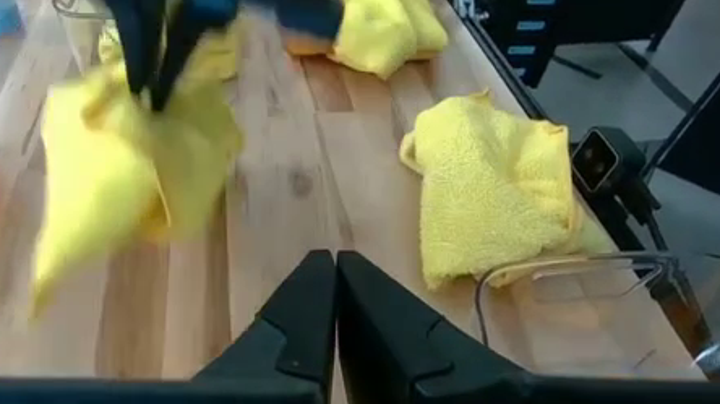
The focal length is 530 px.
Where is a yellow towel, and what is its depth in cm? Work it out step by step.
Location: (501, 211)
Endpoints: (420, 198), (568, 164)
Span in pixels = sqrt((568 - 420)^2 + (198 - 164)^2) = 152 px
True span: about 11.1 cm
Depth = focal length * true span / span in pixels = 530 * 11.1 / 152 = 38.7 cm
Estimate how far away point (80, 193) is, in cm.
25.2
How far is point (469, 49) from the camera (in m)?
0.644
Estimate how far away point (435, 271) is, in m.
0.374
